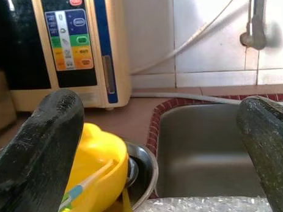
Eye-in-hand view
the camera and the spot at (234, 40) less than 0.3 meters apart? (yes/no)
No
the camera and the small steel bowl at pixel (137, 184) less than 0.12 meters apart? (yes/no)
No
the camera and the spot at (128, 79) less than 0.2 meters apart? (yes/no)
No
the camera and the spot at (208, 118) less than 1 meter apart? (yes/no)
Yes
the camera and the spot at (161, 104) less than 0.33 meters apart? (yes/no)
No
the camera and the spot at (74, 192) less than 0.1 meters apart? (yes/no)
No
